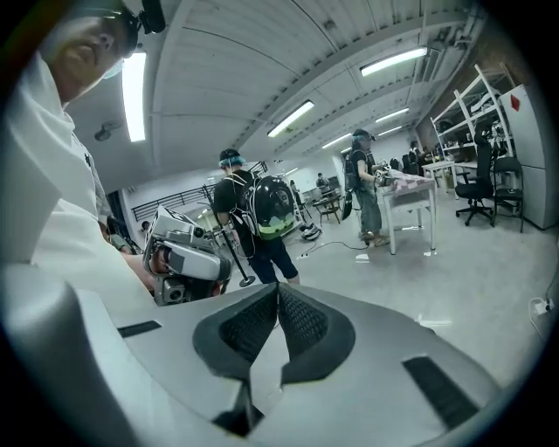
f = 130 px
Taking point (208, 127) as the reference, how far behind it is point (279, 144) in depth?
2.03 m
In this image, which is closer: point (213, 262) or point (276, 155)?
Point (213, 262)
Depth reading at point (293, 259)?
2.35 m
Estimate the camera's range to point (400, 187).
1.08 m
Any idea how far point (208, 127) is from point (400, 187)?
3.39 m
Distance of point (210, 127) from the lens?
2.24 m
